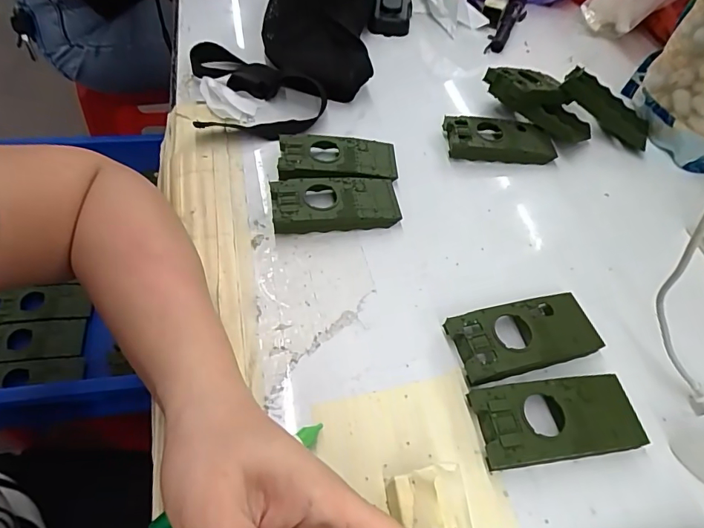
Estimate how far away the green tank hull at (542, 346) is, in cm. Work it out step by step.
Endpoints: (458, 354), (587, 317)
Physical size ~ 9.5 cm
Size in pixels = sqrt((587 - 458)**2 + (354 - 317)**2) = 134 px
Focal length ~ 450 px
Distance = focal length * physical size / size in pixels = 450 * 9.5 / 134 = 31.9 cm
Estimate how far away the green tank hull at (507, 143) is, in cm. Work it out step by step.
Endpoints: (445, 136), (553, 143)
Physical size ~ 10.6 cm
Size in pixels = sqrt((553 - 445)**2 + (143 - 136)**2) = 108 px
Distance = focal length * physical size / size in pixels = 450 * 10.6 / 108 = 44.2 cm
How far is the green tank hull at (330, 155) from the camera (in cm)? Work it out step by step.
Endpoints: (279, 157), (395, 159)
Physical size ~ 10.5 cm
Size in pixels = sqrt((395 - 279)**2 + (159 - 157)**2) = 116 px
Distance = focal length * physical size / size in pixels = 450 * 10.5 / 116 = 40.7 cm
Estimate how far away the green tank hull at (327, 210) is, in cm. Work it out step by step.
Endpoints: (271, 208), (397, 199)
Physical size ~ 10.5 cm
Size in pixels = sqrt((397 - 271)**2 + (208 - 199)**2) = 126 px
Distance = focal length * physical size / size in pixels = 450 * 10.5 / 126 = 37.5 cm
